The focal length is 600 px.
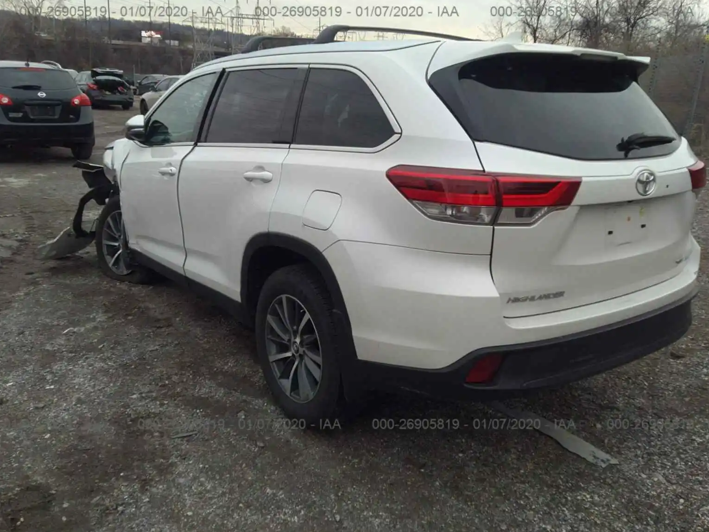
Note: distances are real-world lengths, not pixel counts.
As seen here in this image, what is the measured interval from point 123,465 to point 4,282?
313cm

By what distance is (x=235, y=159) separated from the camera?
3336 millimetres

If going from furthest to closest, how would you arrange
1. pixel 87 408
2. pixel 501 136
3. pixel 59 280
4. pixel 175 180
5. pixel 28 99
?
pixel 28 99 → pixel 59 280 → pixel 175 180 → pixel 87 408 → pixel 501 136

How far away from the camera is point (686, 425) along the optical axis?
10.4ft

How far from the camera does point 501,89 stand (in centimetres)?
244

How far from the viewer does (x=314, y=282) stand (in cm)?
281

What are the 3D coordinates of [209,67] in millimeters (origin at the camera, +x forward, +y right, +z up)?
(4014, -975, 1338)

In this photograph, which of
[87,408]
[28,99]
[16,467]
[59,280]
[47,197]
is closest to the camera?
[16,467]

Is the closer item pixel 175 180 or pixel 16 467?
pixel 16 467

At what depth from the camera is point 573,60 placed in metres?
2.64

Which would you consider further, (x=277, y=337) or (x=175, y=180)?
(x=175, y=180)

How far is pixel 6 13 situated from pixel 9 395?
89.5m

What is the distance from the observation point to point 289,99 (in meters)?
3.17

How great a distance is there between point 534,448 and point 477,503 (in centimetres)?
53

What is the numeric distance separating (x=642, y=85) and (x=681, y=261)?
1527cm

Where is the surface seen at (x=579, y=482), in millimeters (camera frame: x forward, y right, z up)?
(2731, 1029, -986)

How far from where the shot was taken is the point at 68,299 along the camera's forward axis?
190 inches

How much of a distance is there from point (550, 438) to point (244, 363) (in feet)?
6.24

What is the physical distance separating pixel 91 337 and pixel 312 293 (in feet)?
7.08

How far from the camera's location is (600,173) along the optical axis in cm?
236

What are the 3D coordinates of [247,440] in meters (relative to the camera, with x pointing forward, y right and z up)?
(3.01, -0.54, -0.87)

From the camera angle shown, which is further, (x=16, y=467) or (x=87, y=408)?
(x=87, y=408)

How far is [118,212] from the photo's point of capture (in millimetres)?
5081
